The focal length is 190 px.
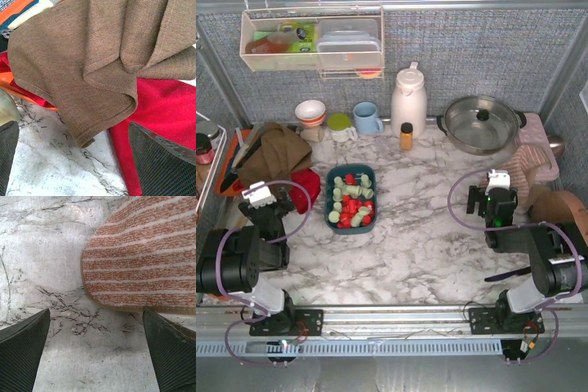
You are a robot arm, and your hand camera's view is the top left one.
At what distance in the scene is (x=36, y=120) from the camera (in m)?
0.239

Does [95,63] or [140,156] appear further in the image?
[95,63]

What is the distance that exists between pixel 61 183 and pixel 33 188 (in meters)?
0.029

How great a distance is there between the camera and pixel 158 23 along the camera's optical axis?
224mm

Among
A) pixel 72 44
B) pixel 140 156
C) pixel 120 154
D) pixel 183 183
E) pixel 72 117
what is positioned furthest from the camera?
pixel 72 44

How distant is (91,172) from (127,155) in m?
0.044

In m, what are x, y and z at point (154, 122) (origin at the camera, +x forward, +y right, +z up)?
(0.242, 0.067, -0.030)

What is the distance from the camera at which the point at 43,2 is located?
36.9 centimetres

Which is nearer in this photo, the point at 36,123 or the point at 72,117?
the point at 72,117

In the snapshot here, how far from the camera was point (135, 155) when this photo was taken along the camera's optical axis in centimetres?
13.6

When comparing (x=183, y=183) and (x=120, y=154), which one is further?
(x=120, y=154)

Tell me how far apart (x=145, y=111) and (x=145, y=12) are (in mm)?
110

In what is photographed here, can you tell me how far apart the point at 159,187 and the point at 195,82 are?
0.259 m

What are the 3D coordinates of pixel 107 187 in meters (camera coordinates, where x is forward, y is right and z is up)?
(0.203, 0.010, -0.094)

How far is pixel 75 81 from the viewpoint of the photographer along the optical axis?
0.226 meters

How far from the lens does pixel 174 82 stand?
24.9cm

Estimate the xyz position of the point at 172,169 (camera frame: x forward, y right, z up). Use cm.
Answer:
(8.6, 3.2, -3.1)

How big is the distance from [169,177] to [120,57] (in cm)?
17.0

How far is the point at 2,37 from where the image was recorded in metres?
0.313

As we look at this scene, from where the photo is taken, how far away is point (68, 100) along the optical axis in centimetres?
20.0

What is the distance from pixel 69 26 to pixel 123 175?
0.661ft

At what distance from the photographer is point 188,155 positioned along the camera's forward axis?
3.45 inches

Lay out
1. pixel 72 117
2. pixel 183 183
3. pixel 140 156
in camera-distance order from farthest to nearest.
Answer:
pixel 72 117 > pixel 140 156 > pixel 183 183
